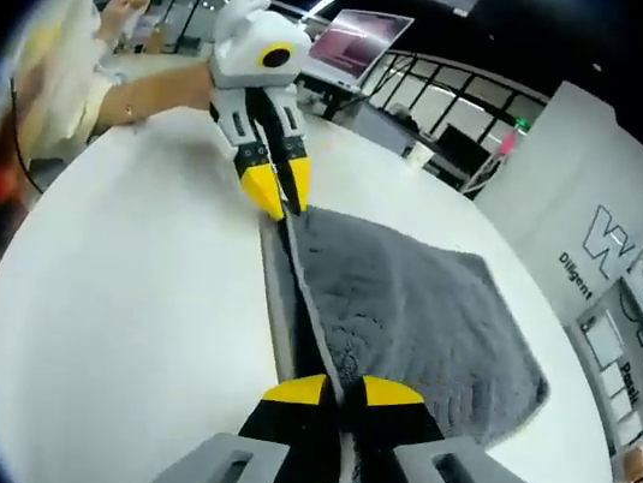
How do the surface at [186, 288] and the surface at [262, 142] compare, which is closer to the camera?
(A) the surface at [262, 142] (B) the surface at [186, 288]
B
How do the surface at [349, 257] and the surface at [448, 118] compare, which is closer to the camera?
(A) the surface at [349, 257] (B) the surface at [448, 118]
A
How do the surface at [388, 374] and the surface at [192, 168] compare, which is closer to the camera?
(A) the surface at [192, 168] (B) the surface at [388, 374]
B
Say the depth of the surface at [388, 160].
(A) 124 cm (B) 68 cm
B
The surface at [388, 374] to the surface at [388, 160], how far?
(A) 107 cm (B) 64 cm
B
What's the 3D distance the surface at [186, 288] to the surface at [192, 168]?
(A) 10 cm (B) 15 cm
B
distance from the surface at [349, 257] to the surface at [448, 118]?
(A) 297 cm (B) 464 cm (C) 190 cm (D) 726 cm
B
